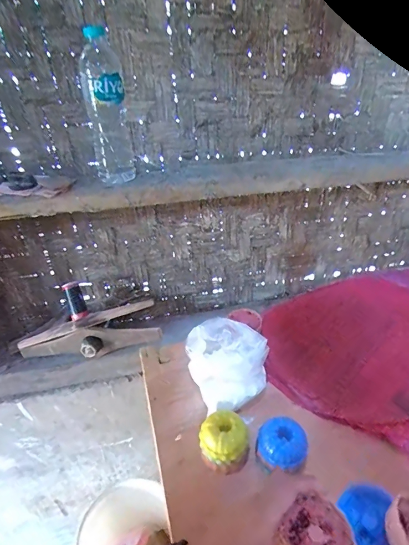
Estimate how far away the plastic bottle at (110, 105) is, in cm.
59.1
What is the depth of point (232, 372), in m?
0.493
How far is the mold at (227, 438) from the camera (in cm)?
44.8
